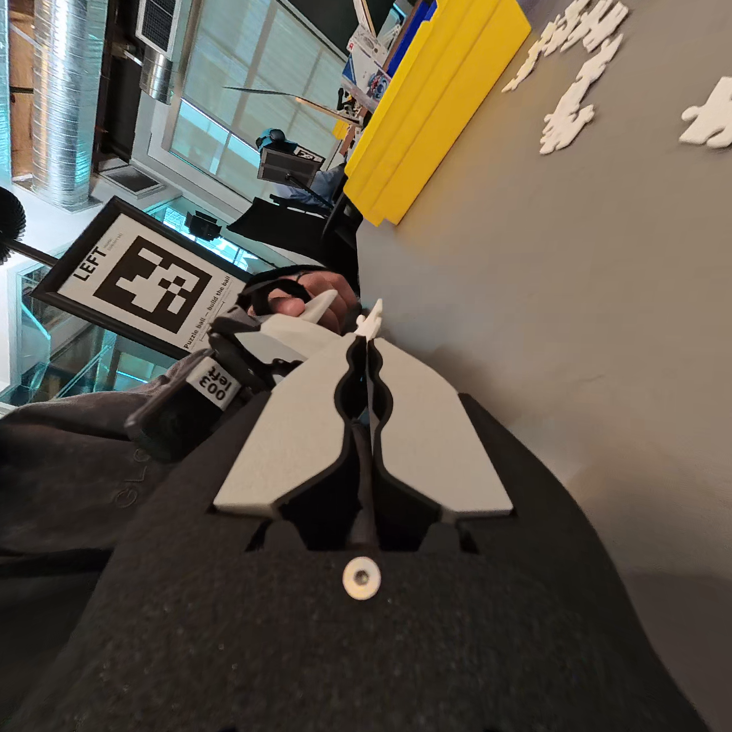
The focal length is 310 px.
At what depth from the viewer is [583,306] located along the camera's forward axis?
0.157 meters

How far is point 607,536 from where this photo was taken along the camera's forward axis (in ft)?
0.363

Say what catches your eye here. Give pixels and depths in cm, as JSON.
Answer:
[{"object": "square black-and-white marker", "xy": [146, 277], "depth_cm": 62.1}, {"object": "yellow plastic bin", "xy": [431, 107], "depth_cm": 40.2}]

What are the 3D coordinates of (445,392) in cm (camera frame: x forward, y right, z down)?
(9.5, 2.5, 0.8)

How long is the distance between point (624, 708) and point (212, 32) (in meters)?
6.022

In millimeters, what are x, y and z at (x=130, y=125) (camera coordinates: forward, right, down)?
(4046, -3102, -3167)

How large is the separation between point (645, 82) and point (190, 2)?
16.726 ft

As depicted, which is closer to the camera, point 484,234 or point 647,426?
point 647,426

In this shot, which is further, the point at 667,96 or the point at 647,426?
the point at 667,96

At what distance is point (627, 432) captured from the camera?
0.390 feet

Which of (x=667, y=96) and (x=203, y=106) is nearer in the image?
(x=667, y=96)

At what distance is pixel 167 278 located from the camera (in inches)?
25.12

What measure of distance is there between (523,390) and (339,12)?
4.123 metres

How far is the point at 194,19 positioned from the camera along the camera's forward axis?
3761 mm

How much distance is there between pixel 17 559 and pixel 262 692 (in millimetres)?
374

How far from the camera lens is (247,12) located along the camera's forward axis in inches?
148.21

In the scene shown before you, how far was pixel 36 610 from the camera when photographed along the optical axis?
0.780 ft

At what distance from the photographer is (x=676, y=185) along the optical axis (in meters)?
0.143
